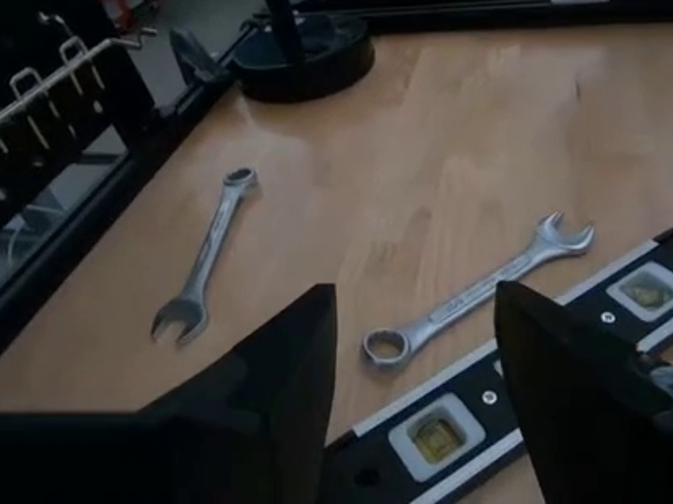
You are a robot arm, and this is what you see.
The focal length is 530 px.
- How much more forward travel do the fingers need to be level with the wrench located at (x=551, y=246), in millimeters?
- Around 162 millimeters to go.
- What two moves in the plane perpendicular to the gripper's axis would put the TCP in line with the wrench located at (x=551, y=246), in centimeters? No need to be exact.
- The gripper should go 9 centimeters to the right and 6 centimeters down.
